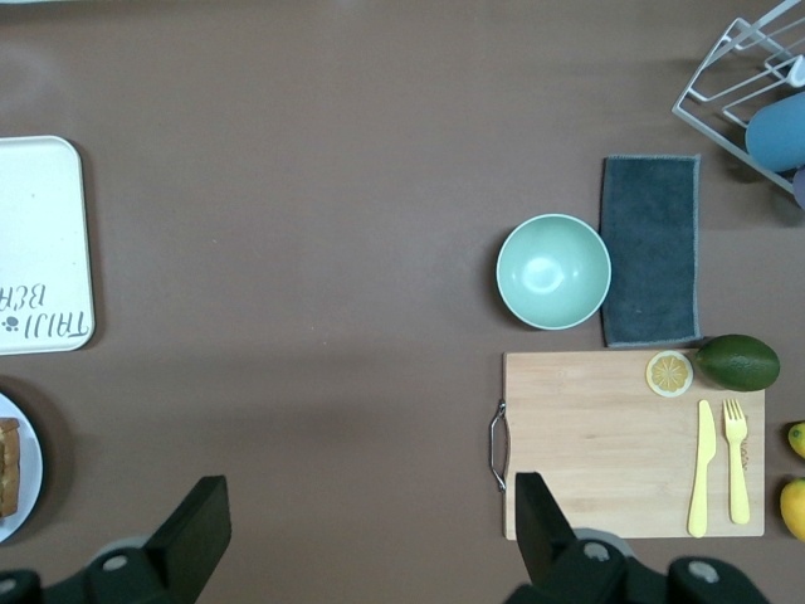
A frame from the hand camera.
width of the lemon slice in scene: 59 mm
the bread camera distance: 569 mm
Euclidean distance the mint-green bowl at pixel (555,267) to the plate at pixel (32,466): 679 mm
the mint-green bowl width: 131 mm
